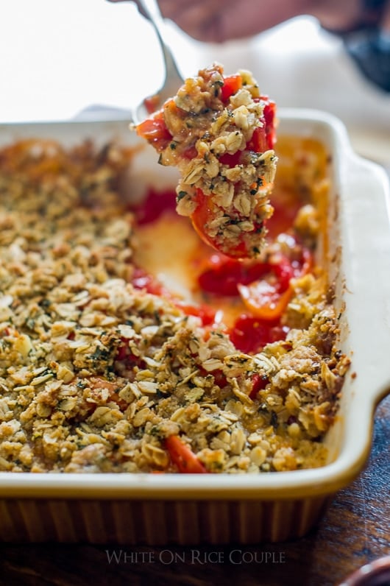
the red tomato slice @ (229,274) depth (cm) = 58.8
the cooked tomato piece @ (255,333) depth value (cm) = 54.5
